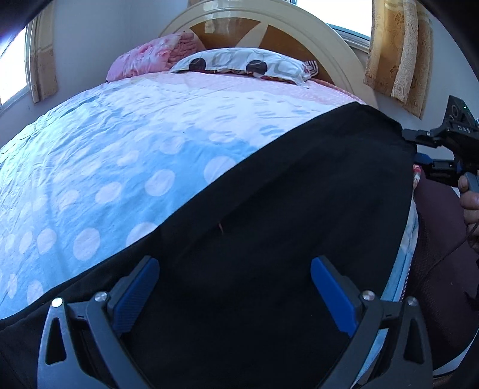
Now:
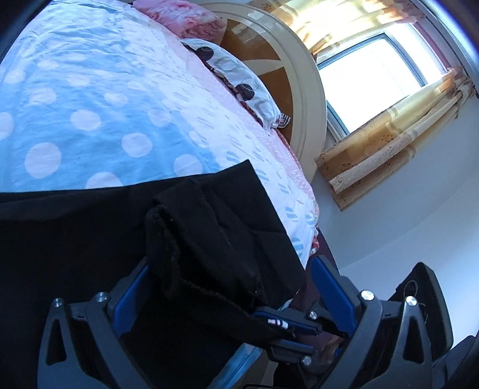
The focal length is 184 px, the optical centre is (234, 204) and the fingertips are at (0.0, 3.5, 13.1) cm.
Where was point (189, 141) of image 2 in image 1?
[210, 145]
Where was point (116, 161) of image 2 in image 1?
[145, 209]
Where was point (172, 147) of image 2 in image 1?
[197, 162]
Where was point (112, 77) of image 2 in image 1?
[120, 144]
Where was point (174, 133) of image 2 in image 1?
[193, 148]
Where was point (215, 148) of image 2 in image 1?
[245, 133]
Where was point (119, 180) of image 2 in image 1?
[154, 223]
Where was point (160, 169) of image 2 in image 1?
[191, 190]
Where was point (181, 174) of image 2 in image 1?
[212, 181]
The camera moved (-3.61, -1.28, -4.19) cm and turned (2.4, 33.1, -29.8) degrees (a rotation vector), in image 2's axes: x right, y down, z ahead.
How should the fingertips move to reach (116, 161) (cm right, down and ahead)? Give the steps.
Same point in image 1: (145, 209)
Lens distortion: large, but it has little effect on this depth
Without the rotation = (145, 209) rotated by (-2.4, -33.1, 29.8) degrees = (-44, 106)
Disparity in x = -44 − 116 = -160 px
Pixels from centre = -44 − 234 = -278 px
Depth = (focal length × move right − pixels from centre × move ahead) ÷ disparity = (184 × (-3.61) − (-278) × (-4.19)) ÷ (-160) = (-664.24 − 1164.82) ÷ (-160) = -1829.06 ÷ (-160) = 11.4 cm
Right of the camera ≈ -8.8 cm
Down from the camera ≈ -3.2 cm
Offset = (right, down, depth) − fingertips = (-8.8, -3.2, 11.4) − (0.0, 3.5, 13.1) = (-8.8, -6.7, -1.7) cm
Would the fingertips close on that exact spot? no
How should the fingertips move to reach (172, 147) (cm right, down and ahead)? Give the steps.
Same point in image 1: (197, 162)
Lens distortion: small
Without the rotation = (197, 162) rotated by (-2.4, -33.1, 29.8) degrees = (99, 109)
Disparity in x = 99 − 172 = -73 px
Pixels from centre = 99 − 234 = -135 px
Depth = (focal length × move right − pixels from centre × move ahead) ÷ disparity = (184 × (-3.61) − (-135) × (-4.19)) ÷ (-73) = (-664.24 − 565.65) ÷ (-73) = -1229.89 ÷ (-73) = 16.8 cm
Right of the camera ≈ -6.0 cm
Down from the camera ≈ -5.6 cm
Offset = (right, down, depth) − fingertips = (-6.0, -5.6, 16.8) − (0.0, 3.5, 13.1) = (-6.0, -9.1, 3.7) cm
Would the fingertips close on that exact spot? no
